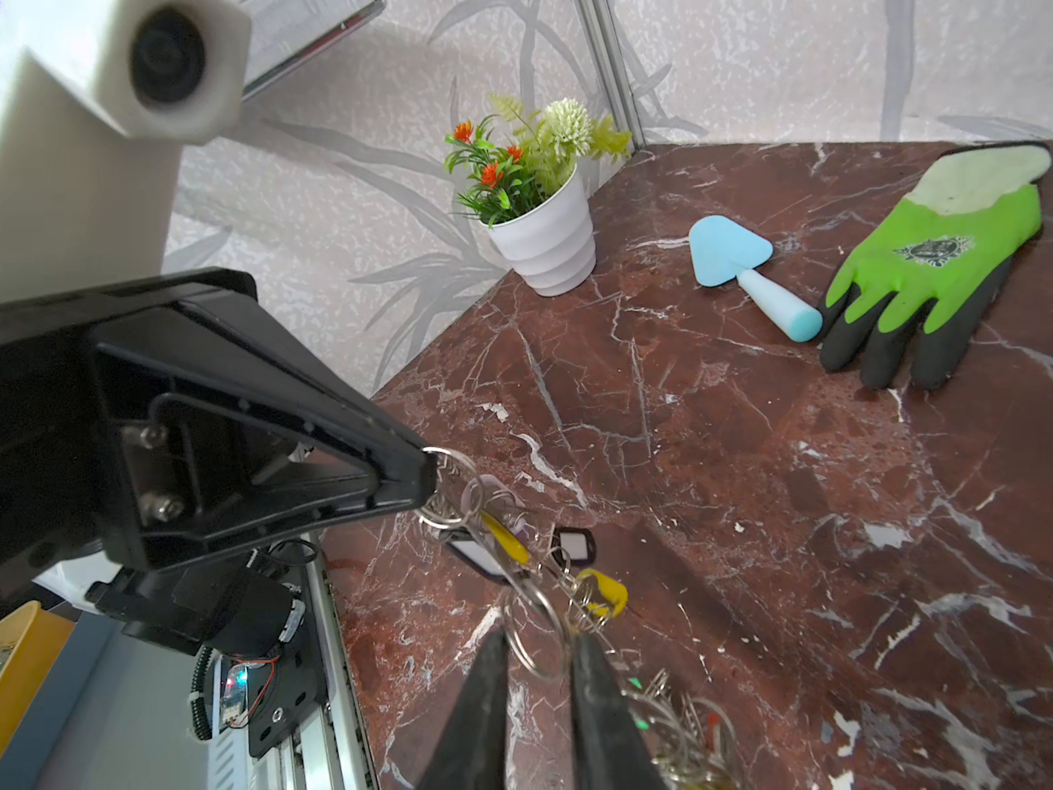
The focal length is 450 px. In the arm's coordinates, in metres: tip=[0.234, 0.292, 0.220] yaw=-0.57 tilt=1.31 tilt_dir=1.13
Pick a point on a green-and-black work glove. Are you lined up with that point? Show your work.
Green-and-black work glove: pixel (928, 270)
Where the gripper would land if lowered straight down: below the image
Gap right in the image ≈ 0.241 m
Gap up in the image ≈ 0.261 m
Image right, in the arm's axes = (cos(yaw), sin(yaw)) = (cos(-0.57), sin(-0.57)) = (0.842, -0.540)
Image up, in the arm's axes = (-sin(yaw), cos(yaw)) = (0.540, 0.842)
Move = gap right * image right + gap up * image up = 0.241 * (0.842, -0.540) + 0.261 * (0.540, 0.842) = (0.344, 0.090) m
Goal = tip + move = (0.234, 0.292) + (0.344, 0.090) = (0.578, 0.382) m
Length of the move = sqrt(0.344^2 + 0.090^2) = 0.356 m
Lined up (within 0.02 m)? 0.356 >= 0.02, so no
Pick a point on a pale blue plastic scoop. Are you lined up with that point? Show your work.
Pale blue plastic scoop: pixel (727, 251)
Where the gripper would land if lowered straight down: below the image
Gap right in the image ≈ 0.136 m
Gap up in the image ≈ 0.386 m
Image right, in the arm's axes = (cos(yaw), sin(yaw)) = (cos(-0.57), sin(-0.57)) = (0.842, -0.540)
Image up, in the arm's axes = (-sin(yaw), cos(yaw)) = (0.540, 0.842)
Move = gap right * image right + gap up * image up = 0.136 * (0.842, -0.540) + 0.386 * (0.540, 0.842) = (0.323, 0.252) m
Goal = tip + move = (0.234, 0.292) + (0.323, 0.252) = (0.557, 0.544) m
Length of the move = sqrt(0.323^2 + 0.252^2) = 0.410 m
Lined up (within 0.02 m)? 0.410 >= 0.02, so no
